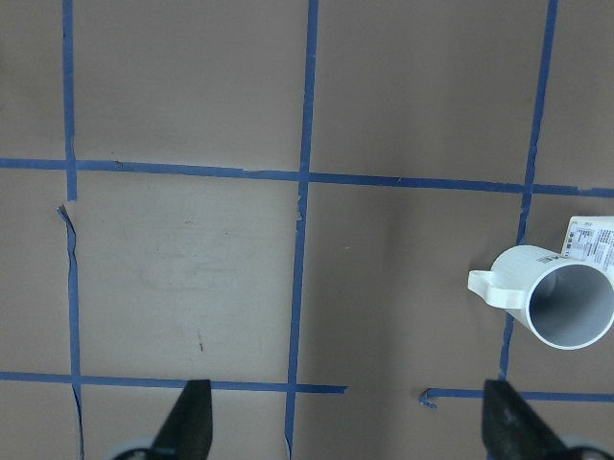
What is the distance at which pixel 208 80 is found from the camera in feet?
1.482

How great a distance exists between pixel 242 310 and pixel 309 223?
121 millimetres

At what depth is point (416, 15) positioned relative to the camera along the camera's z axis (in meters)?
0.447

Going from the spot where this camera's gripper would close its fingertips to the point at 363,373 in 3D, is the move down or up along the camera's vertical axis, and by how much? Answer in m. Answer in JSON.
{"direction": "down", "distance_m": 0.104}

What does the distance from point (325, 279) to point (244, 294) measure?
0.091m

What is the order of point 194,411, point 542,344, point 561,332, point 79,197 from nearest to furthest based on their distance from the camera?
point 194,411
point 561,332
point 79,197
point 542,344

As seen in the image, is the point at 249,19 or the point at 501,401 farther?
the point at 249,19

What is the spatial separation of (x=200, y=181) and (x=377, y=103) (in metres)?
0.201

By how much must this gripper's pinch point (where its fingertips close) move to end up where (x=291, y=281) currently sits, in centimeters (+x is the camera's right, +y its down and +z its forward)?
(-3.3, -0.3, 32.7)

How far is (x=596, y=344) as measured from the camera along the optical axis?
511 millimetres

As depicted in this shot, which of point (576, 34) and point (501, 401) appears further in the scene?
point (576, 34)

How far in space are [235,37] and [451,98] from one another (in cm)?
22.9

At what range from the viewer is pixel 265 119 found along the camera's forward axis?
1.507 ft

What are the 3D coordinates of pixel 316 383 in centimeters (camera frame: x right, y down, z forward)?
(0.7, 17.3, 50.7)

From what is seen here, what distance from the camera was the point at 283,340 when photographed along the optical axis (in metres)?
0.498

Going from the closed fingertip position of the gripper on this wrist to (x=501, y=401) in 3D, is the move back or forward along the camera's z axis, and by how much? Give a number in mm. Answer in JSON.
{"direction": "back", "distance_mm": 28}

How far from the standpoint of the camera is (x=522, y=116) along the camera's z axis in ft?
1.529

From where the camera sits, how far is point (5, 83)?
0.446m

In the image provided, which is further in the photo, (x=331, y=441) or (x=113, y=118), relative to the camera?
(x=331, y=441)

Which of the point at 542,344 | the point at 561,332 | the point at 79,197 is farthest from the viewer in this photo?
the point at 542,344

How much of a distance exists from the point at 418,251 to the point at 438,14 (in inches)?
9.60

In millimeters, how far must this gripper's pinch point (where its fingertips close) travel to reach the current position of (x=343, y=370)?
360

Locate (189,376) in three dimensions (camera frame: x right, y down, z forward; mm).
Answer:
(-135, 163, 501)

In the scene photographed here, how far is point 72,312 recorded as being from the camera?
0.486m

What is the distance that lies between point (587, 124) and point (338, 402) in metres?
0.408

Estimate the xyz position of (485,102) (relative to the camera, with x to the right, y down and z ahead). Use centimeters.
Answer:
(18.3, -13.5, 46.3)

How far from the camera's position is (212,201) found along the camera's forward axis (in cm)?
47.1
